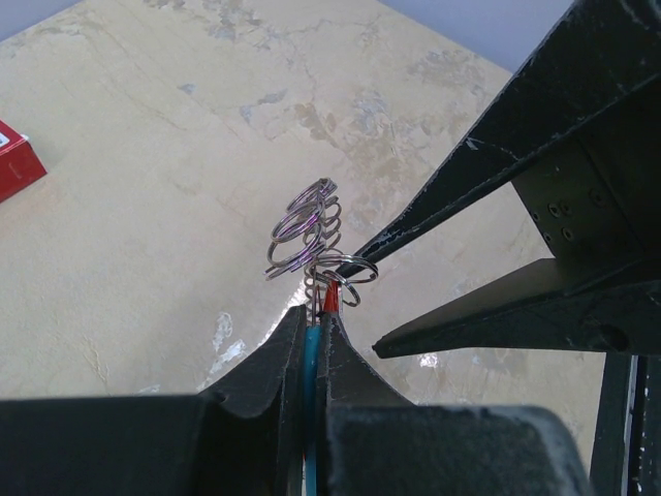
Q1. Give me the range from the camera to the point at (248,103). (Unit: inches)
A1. 17.8 inches.

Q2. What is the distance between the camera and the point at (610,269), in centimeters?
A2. 9.6 centimeters.

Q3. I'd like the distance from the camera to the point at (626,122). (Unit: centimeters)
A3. 9.5 centimeters.

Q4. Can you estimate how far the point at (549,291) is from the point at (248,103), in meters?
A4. 0.419 meters.

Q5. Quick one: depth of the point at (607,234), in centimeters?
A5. 12.0 centimeters.

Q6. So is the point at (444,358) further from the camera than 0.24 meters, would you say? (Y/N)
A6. Y.

